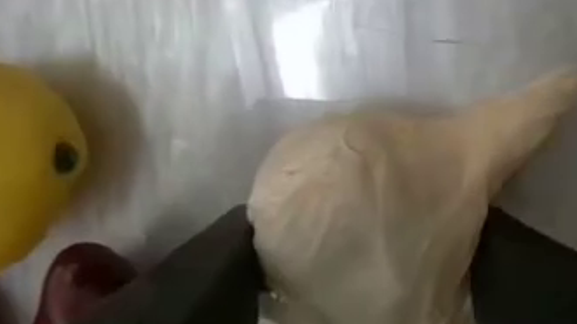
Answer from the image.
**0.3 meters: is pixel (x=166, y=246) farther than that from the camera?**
nope

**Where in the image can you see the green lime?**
can't see any green lime

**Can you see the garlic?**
yep

